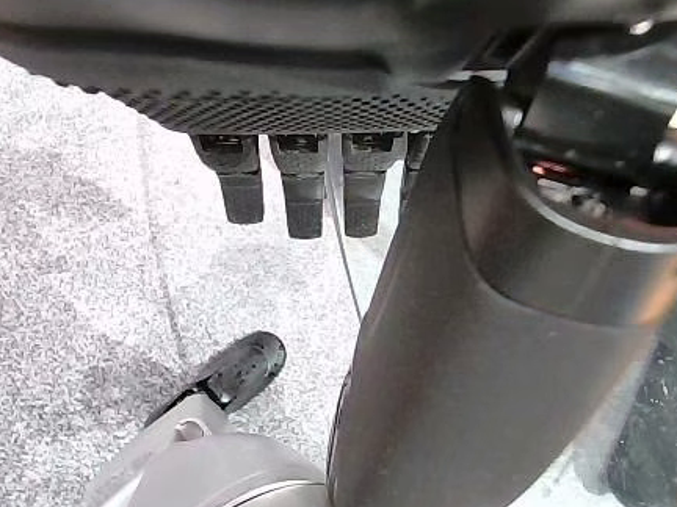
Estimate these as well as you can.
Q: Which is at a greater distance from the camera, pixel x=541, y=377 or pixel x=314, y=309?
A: pixel x=314, y=309
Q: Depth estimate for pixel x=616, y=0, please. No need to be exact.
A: 48 mm
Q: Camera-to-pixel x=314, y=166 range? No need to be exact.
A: 146 mm
